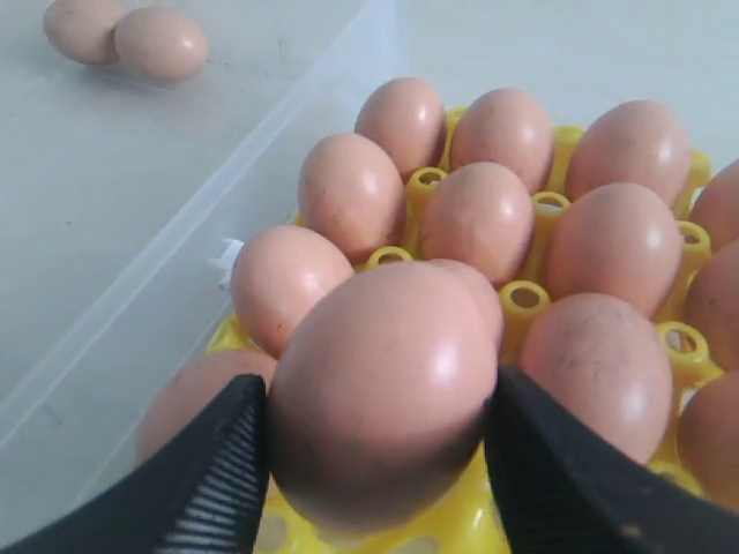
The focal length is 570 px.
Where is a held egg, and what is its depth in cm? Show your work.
Location: (381, 386)
Edges: (277, 368), (481, 424)
Size in pixels = √((481 - 277)² + (424 - 368)²) = 212 px
Actual size ≈ 3.9 cm
Distance = focal length × actual size / size in pixels = 570 × 3.9 / 212 = 10.5 cm
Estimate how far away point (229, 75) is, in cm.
36.7
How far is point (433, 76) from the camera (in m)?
0.359
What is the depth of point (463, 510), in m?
0.144
